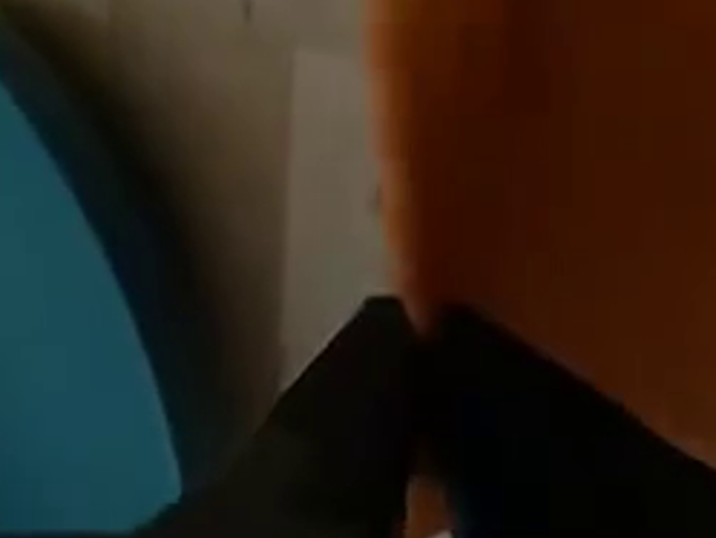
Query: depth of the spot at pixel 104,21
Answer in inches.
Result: roughly 6.7 in
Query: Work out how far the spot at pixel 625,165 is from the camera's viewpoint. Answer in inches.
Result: roughly 4.7 in
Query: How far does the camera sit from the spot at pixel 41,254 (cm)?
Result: roughly 19.9 cm
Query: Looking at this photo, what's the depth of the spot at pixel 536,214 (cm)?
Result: roughly 12.8 cm
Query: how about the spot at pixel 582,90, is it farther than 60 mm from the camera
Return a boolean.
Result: true
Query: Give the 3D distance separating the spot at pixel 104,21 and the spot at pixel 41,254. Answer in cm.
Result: roughly 5.6 cm
